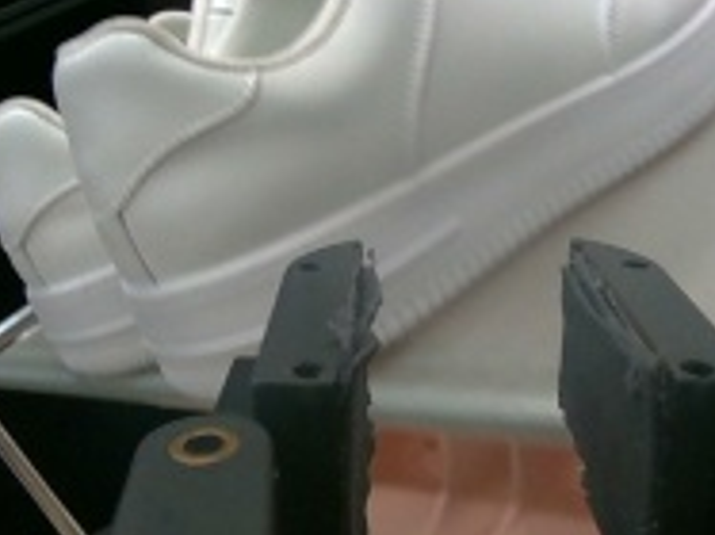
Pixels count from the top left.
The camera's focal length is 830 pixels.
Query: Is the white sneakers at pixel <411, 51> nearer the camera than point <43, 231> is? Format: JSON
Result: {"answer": true}
